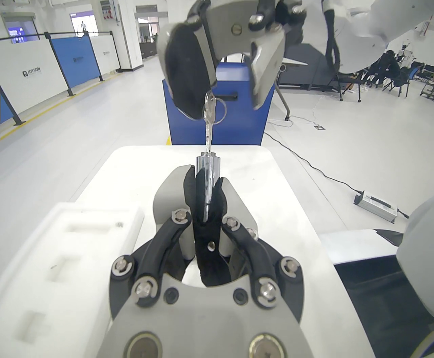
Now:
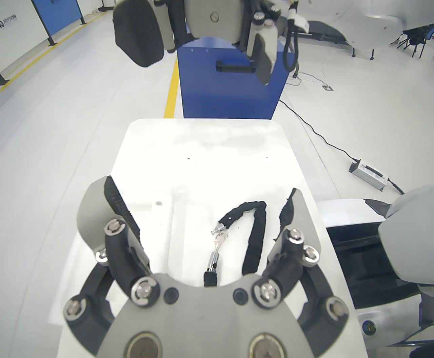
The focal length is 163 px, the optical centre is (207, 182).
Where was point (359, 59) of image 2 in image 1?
[347, 102]
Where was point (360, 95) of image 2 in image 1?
[353, 132]
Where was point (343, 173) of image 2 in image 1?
[348, 205]
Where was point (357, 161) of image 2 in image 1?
[361, 193]
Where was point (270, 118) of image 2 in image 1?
[258, 144]
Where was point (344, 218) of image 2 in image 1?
[355, 252]
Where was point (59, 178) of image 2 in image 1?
[49, 210]
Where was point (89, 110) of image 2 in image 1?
[93, 149]
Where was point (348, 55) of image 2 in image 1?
[336, 100]
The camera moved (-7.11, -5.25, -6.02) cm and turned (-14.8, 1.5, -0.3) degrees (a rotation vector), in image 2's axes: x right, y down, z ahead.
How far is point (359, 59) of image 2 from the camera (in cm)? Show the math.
Match in image 1: (347, 102)
Lens distortion: too large to triangulate
Depth by eye ≈ 274.0 cm
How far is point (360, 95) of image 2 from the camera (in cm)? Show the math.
Match in image 1: (353, 132)
Lens distortion: too large to triangulate
Depth by eye ≈ 201.4 cm
